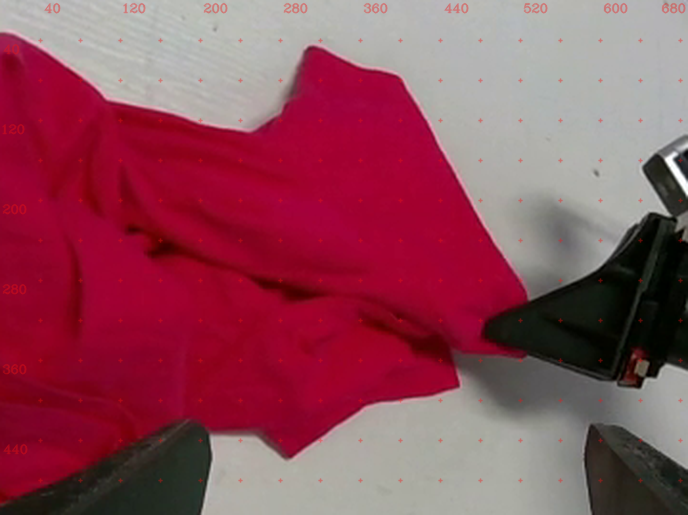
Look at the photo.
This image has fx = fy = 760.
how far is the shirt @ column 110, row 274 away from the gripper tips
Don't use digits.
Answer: eight inches
